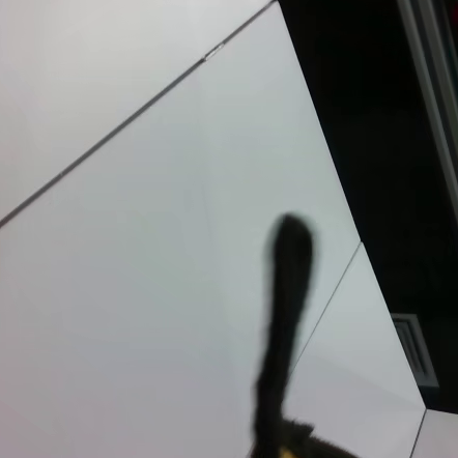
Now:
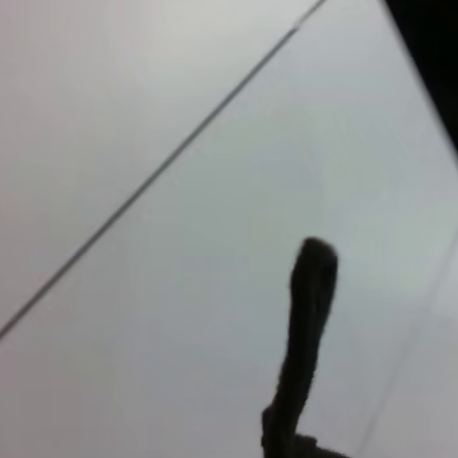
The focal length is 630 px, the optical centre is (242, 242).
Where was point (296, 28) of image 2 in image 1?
[205, 59]
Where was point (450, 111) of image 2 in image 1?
[342, 153]
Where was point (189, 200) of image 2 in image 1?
[75, 224]
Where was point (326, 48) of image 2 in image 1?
[233, 81]
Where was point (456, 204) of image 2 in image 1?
[343, 247]
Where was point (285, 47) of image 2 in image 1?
[191, 75]
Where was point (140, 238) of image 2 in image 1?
[15, 262]
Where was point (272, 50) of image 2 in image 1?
[177, 76]
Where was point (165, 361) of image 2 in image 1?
[31, 398]
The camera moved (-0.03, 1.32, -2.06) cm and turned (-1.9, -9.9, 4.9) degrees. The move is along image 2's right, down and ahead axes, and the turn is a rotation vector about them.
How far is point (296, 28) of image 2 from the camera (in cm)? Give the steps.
In image 1: (205, 59)
Lens distortion: small
Without the rotation = (205, 59) rotated by (1.9, 9.9, -4.9) degrees = (298, 35)
Parallax in y = 35 - 28 = 7 px, too small to triangulate
Depth ≈ 72.9 cm
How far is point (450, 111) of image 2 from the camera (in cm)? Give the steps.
In image 1: (342, 153)
Lens distortion: small
Without the rotation = (342, 153) rotated by (1.9, 9.9, -4.9) degrees = (449, 114)
Parallax in y = 114 - 111 = 3 px, too small to triangulate
Depth ≈ 288.1 cm
